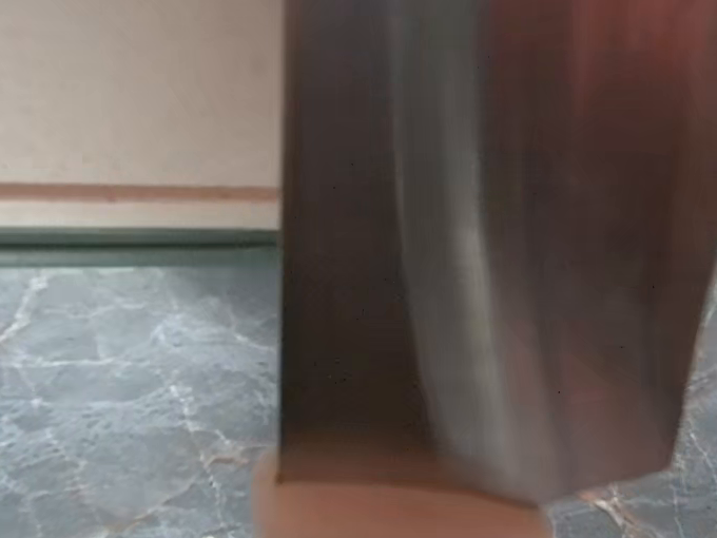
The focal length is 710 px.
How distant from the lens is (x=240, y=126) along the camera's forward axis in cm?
10.3

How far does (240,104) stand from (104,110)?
19 millimetres

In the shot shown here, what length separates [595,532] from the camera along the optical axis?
0.172m

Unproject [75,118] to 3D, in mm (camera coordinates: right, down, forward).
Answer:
(-40, -20, 99)

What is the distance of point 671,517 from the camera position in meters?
0.173

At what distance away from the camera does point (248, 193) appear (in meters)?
0.108

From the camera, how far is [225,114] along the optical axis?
0.102m

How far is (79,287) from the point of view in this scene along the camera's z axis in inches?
4.76

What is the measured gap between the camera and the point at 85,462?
0.459ft

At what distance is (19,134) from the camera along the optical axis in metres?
0.099

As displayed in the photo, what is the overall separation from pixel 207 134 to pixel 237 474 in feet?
0.238

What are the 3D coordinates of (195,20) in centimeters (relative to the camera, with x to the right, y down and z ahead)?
(-2.2, -3.1, 9.4)

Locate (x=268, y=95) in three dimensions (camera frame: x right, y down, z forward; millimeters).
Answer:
(-13, -24, 101)

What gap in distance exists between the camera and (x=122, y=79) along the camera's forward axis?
3.83 inches
